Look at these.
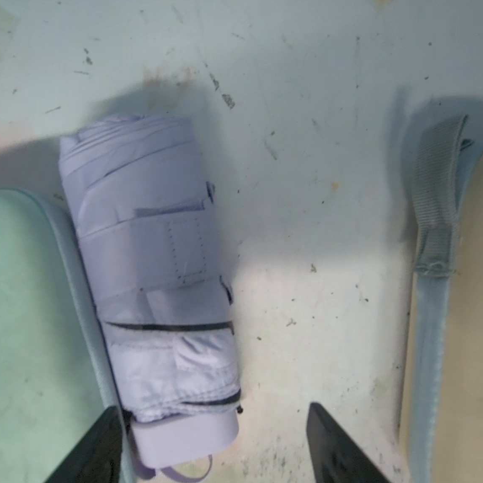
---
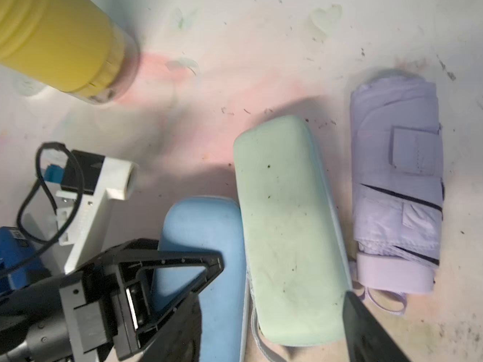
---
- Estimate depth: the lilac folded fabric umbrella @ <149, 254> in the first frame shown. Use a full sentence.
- The lilac folded fabric umbrella @ <149, 254> in the first frame shown appears at a camera distance of 12.8 centimetres.
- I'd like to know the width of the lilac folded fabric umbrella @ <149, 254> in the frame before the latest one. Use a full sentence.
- The true width of the lilac folded fabric umbrella @ <149, 254> in the frame before the latest one is 6.1 centimetres.
